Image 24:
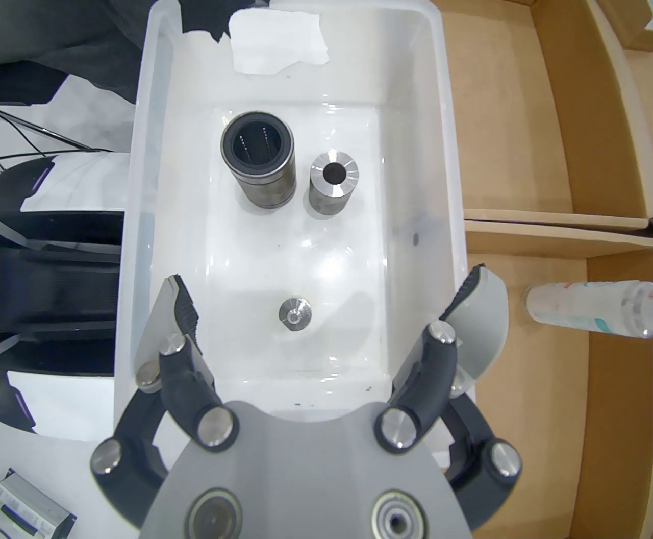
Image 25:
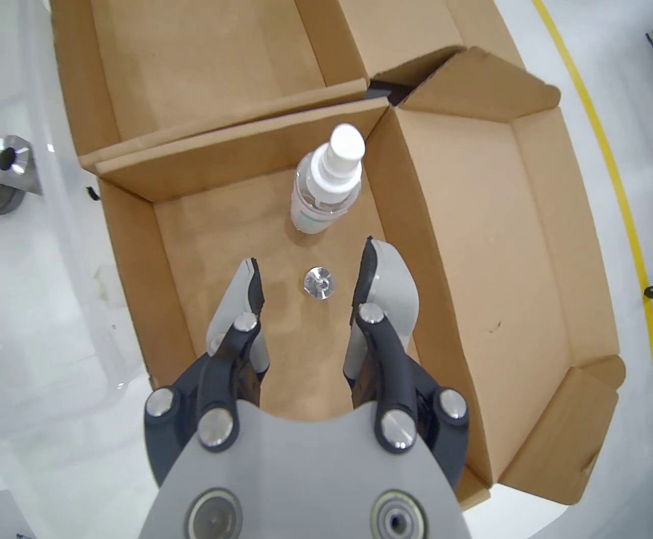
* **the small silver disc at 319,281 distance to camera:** 0.232 metres.
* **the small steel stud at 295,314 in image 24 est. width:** 0.024 metres.
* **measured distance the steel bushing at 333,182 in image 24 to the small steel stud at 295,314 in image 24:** 0.107 metres.
